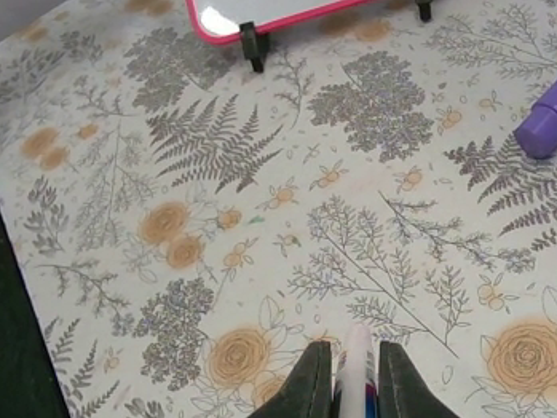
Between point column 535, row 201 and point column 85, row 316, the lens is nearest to point column 535, row 201.
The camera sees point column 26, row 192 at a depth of fifty-nine centimetres.
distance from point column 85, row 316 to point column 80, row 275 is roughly four centimetres
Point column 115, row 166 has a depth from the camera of fifty-six centimetres.
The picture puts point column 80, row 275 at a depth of forty-nine centimetres.
